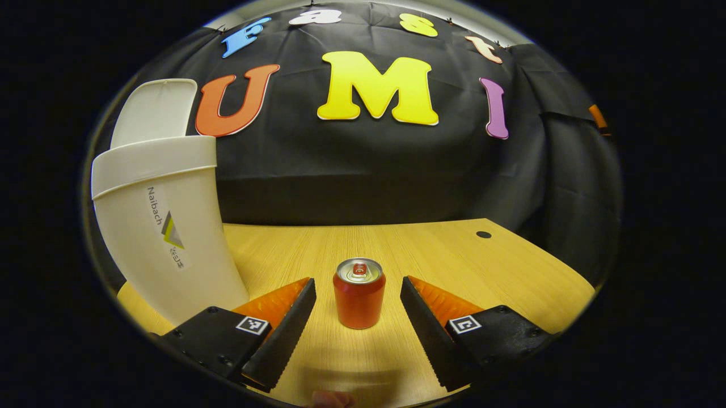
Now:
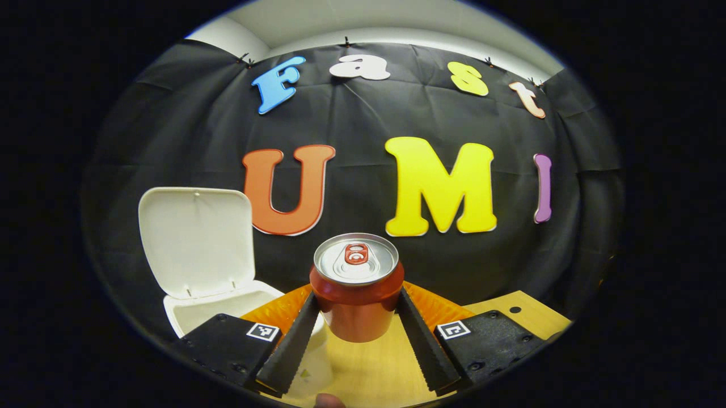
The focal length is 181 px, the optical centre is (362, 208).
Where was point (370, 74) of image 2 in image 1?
[323, 20]
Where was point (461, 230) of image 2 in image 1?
[397, 118]
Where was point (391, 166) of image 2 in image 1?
[326, 70]
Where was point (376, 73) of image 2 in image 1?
[329, 19]
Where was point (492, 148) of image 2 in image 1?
[430, 63]
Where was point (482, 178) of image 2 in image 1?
[418, 80]
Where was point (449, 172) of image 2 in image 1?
[382, 73]
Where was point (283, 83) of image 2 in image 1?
[248, 35]
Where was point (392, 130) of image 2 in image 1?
[331, 49]
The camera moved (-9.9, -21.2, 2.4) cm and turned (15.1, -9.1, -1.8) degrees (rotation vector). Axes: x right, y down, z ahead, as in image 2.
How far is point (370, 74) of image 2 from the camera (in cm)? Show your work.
Same point in image 1: (323, 20)
Lens distortion: too large to triangulate
Estimated depth ≈ 47.9 cm
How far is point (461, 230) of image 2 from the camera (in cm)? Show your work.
Same point in image 1: (397, 118)
Lens distortion: too large to triangulate
Estimated depth ≈ 43.9 cm
